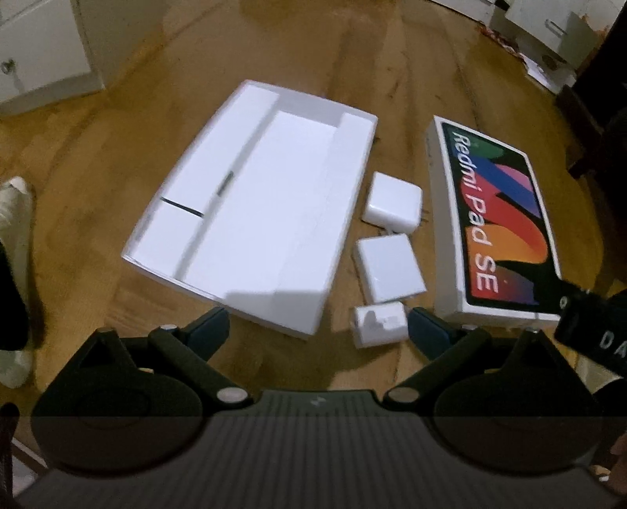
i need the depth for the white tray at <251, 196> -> around 289 mm
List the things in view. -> An open white box, three small white blocky items, a tablet box with a colourful lid, a white shoe, pale cabinets and a black gripper on a wooden floor.
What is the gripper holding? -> Nothing, it looks empty.
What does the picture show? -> A black gripper is above a wooden floor with an open white box, three small white blocky items and a Redmi Pad SE box.
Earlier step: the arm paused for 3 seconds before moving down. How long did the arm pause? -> 3 seconds
